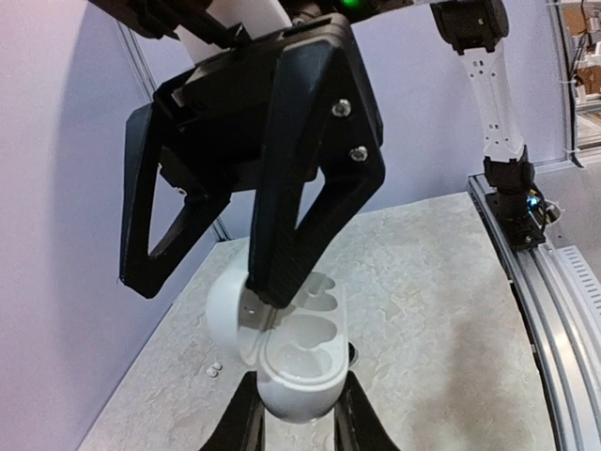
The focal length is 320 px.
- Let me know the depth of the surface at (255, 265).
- The surface at (255, 265) sits about 0.080 meters away.
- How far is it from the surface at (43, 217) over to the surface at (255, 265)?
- roughly 0.611 meters
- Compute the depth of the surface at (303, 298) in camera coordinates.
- I'd say 0.099 meters.
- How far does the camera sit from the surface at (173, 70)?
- 0.755 meters, roughly.
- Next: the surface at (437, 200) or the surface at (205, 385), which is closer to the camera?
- The surface at (205, 385) sits closer.
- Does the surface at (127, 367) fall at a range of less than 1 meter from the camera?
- yes
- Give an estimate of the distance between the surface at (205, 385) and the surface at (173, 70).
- Somewhere around 0.759 meters.
